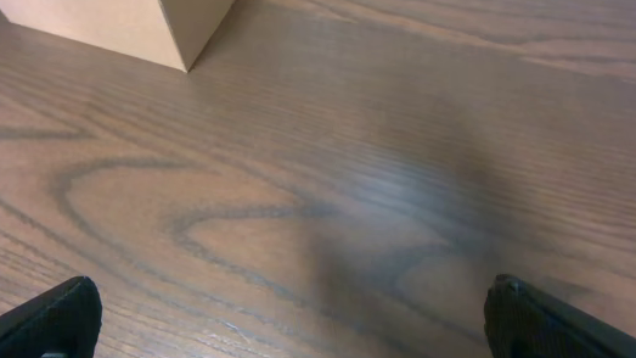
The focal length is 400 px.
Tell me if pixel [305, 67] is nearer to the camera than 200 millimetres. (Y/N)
N

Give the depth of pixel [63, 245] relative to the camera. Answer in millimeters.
252

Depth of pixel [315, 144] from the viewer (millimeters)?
293

